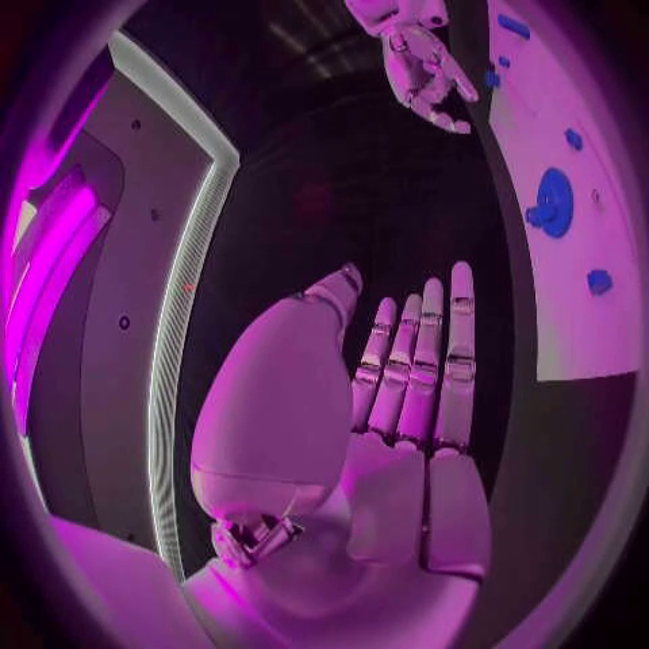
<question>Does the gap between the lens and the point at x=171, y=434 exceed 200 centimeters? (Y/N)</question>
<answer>N.</answer>
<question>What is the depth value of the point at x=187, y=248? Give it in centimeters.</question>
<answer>104.3 centimeters.</answer>
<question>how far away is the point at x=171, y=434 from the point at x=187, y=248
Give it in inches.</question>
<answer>41.6 inches.</answer>
